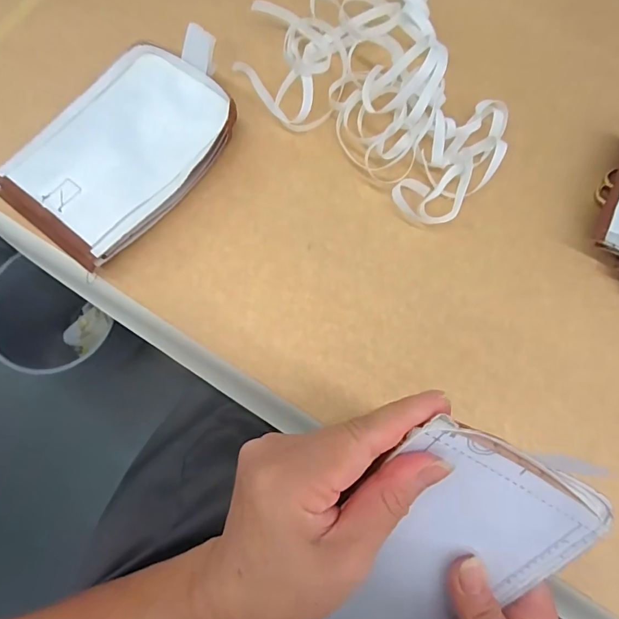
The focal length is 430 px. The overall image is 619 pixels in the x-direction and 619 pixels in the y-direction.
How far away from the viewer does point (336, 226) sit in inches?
14.65

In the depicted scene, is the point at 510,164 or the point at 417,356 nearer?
the point at 417,356

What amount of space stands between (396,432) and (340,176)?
0.842 feet

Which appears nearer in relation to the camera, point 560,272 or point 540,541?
point 540,541

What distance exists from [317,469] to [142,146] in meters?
0.310

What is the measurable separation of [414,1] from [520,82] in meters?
0.126

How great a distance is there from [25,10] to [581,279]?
56.9cm

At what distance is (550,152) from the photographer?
15.37 inches

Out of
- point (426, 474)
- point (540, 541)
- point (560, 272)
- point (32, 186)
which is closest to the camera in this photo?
point (426, 474)

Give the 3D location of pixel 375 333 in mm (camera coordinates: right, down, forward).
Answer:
(54, 20, 354)

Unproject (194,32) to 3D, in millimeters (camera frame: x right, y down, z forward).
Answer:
(-97, -233, 351)

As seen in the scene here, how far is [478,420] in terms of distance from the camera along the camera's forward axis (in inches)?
13.38

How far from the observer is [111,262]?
35.3 centimetres

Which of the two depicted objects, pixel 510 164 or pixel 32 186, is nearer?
pixel 32 186

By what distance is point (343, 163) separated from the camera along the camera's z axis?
382 mm

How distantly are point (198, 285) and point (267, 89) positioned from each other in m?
0.199

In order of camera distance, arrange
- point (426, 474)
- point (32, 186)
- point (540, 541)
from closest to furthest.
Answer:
point (426, 474)
point (540, 541)
point (32, 186)

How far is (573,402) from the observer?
349mm

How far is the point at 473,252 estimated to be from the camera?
37.2 centimetres

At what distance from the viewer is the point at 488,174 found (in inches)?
14.13

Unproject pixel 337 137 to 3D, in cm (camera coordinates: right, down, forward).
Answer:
(2.5, -15.7, 38.5)

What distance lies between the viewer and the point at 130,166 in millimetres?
354

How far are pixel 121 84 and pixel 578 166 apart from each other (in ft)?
1.370
